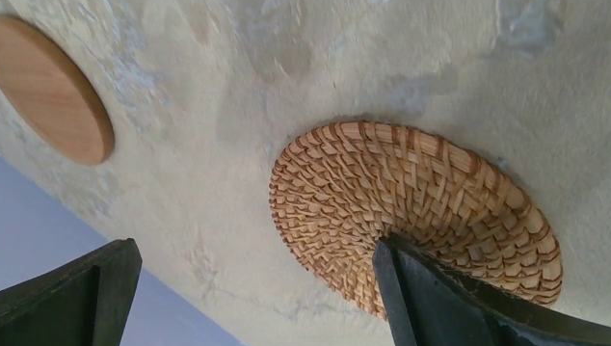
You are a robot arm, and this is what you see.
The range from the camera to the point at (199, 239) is 0.249 meters.
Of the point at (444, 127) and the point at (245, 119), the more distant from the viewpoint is the point at (245, 119).
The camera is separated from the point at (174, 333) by 0.356 meters.
